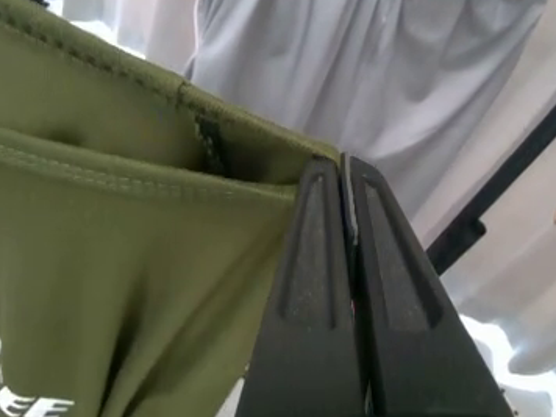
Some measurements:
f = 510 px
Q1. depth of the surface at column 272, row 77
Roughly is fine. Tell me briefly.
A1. Approximately 0.5 m.

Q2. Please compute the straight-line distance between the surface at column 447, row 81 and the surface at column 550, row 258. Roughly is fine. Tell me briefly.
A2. Looks like 0.9 m.

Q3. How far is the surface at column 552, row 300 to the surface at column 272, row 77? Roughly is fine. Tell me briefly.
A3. Somewhere around 1.1 m.

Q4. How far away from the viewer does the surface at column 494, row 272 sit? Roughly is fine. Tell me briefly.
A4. Close to 1.4 m.

